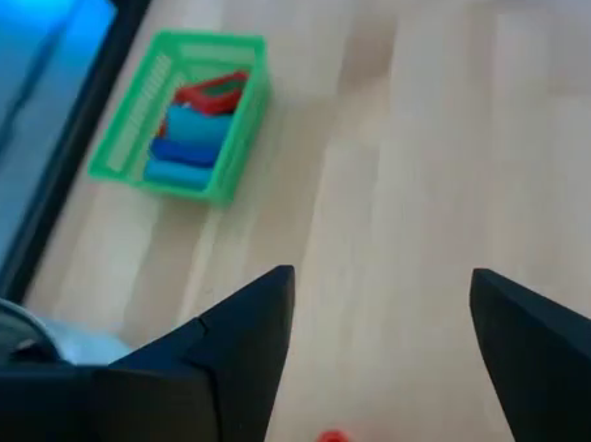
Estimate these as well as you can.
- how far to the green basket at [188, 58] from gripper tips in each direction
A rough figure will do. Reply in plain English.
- 16 centimeters left, 6 centimeters up and 33 centimeters forward, gripper frame.
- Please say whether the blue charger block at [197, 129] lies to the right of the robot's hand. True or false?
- False.
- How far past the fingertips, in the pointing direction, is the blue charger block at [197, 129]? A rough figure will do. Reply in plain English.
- Around 26 centimeters to go.
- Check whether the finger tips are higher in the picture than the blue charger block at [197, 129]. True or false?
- False.
